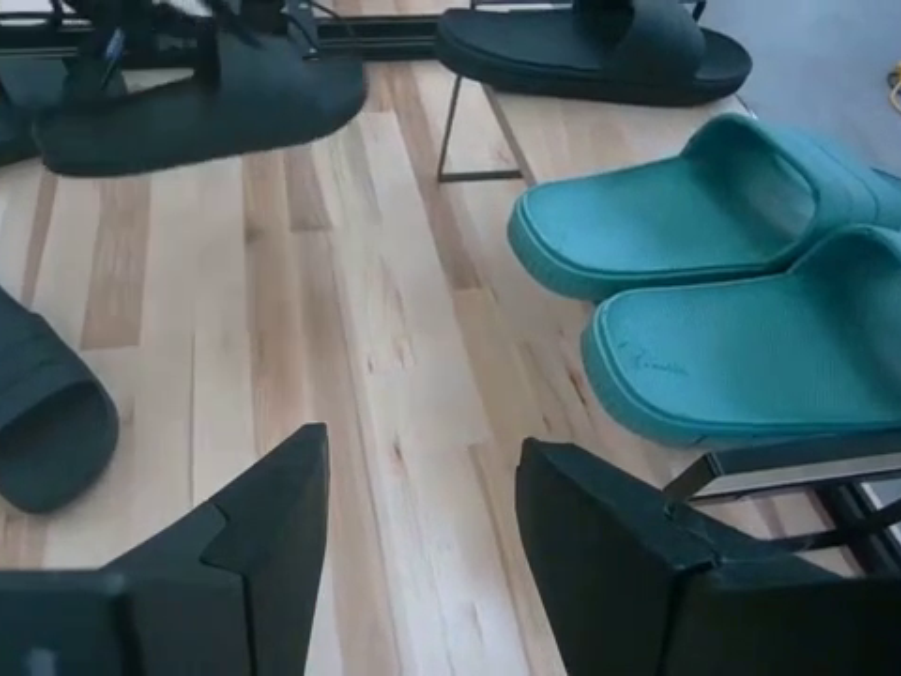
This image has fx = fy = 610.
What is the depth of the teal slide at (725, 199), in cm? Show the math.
Actual size ≈ 20.4 cm
Endpoints: (513, 247), (868, 167)
Apparent size = √((868 - 513)² + (247 - 167)²) = 364 px
Depth = focal length · actual size / apparent size = 610 · 20.4 / 364 = 34.2 cm
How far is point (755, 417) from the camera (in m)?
0.27
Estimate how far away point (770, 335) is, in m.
0.30
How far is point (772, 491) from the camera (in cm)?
27.6
